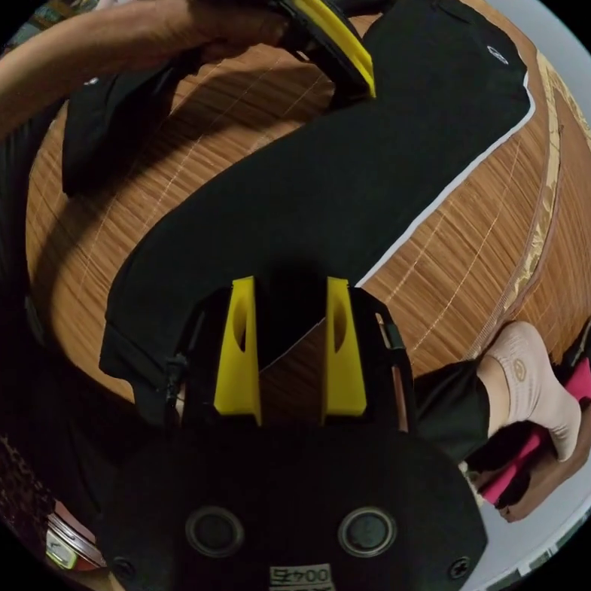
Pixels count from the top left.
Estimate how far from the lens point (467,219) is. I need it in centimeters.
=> 17.2 centimeters.
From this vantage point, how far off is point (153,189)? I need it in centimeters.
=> 17.4 centimeters.
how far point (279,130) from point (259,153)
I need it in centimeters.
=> 3.2 centimeters.
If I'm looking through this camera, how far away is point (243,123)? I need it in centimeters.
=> 16.1 centimeters.
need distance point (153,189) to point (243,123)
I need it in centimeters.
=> 11.5 centimeters.
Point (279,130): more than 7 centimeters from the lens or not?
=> Yes.
